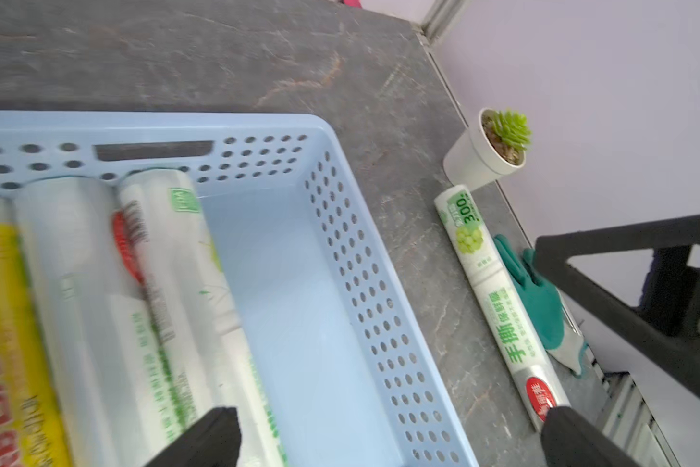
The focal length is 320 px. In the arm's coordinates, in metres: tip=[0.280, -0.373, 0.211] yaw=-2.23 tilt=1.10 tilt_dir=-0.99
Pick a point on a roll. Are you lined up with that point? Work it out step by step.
Roll: pixel (113, 384)
Going straight down, the gripper lands at: (256, 434)
Error right in the picture ≈ -0.081 m
Error up in the picture ≈ 0.022 m
Picture right, in the arm's axes = (cos(yaw), sin(yaw)) = (cos(-2.23), sin(-2.23)) = (-0.612, -0.790)
Picture up, in the arm's axes = (-sin(yaw), cos(yaw)) = (0.790, -0.612)
Move = error right * picture right + error up * picture up = -0.081 * (-0.612, -0.790) + 0.022 * (0.790, -0.612) = (0.067, 0.051) m
Target = tip + move = (0.280, -0.373) + (0.067, 0.051) = (0.347, -0.322) m
Distance to move = sqrt(0.067^2 + 0.051^2) = 0.084 m
Lined up (within 0.02 m)? 0.084 >= 0.02, so no
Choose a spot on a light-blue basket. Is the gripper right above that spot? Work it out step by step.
Light-blue basket: pixel (382, 462)
Going straight down, the gripper lands at: (256, 434)
Error right in the picture ≈ 0.120 m
Error up in the picture ≈ -0.017 m
Picture right, in the arm's axes = (cos(yaw), sin(yaw)) = (cos(-2.23), sin(-2.23)) = (-0.612, -0.790)
Picture up, in the arm's axes = (-sin(yaw), cos(yaw)) = (0.790, -0.612)
Move = error right * picture right + error up * picture up = 0.120 * (-0.612, -0.790) + (-0.017) * (0.790, -0.612) = (-0.087, -0.084) m
Target = tip + move = (0.280, -0.373) + (-0.087, -0.084) = (0.193, -0.457) m
Distance to move = sqrt((-0.087)^2 + (-0.084)^2) = 0.121 m
Lined up (within 0.02 m)? 0.121 >= 0.02, so no
